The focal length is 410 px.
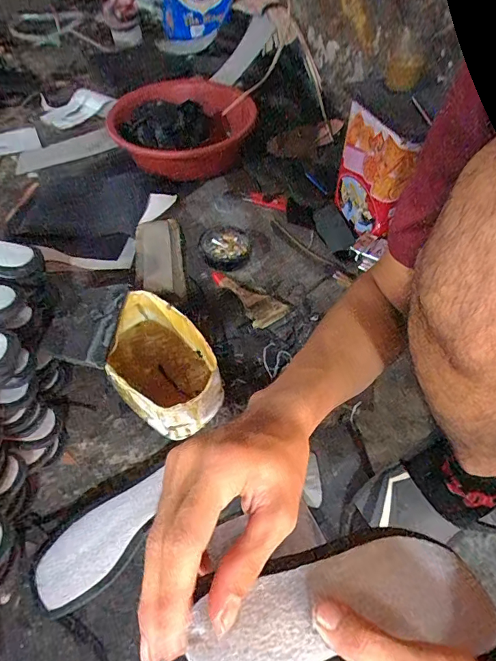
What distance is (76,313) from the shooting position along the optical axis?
546mm

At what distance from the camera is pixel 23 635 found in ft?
1.49

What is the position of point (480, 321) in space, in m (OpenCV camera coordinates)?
(0.105, -0.004, 0.185)

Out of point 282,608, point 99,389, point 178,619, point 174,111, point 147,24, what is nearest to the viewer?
point 178,619

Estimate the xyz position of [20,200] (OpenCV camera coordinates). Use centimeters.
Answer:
(-50.0, -28.7, 90.3)

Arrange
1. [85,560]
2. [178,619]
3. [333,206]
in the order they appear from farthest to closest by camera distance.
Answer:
[333,206] → [85,560] → [178,619]

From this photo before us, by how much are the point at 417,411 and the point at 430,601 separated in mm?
365

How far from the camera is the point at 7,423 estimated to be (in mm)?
528

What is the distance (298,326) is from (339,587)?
1.612ft

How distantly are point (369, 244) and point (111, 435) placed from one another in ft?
1.81

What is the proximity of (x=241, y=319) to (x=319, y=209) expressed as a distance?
32.2 centimetres

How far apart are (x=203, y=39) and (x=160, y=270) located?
925mm

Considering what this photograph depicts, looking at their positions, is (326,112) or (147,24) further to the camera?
(147,24)

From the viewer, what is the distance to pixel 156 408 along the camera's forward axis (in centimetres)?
50.7

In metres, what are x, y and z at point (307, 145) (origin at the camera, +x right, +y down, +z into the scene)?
(0.147, -0.460, 1.021)

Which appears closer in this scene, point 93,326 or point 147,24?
point 93,326

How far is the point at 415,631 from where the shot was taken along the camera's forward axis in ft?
0.80

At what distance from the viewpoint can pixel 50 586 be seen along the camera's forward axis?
0.47 m

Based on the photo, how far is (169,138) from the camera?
0.95m

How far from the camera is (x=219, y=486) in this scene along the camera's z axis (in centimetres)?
21.3

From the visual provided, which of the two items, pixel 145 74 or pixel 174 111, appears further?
pixel 145 74

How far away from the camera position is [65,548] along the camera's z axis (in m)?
0.49

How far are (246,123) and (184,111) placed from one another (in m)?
0.17
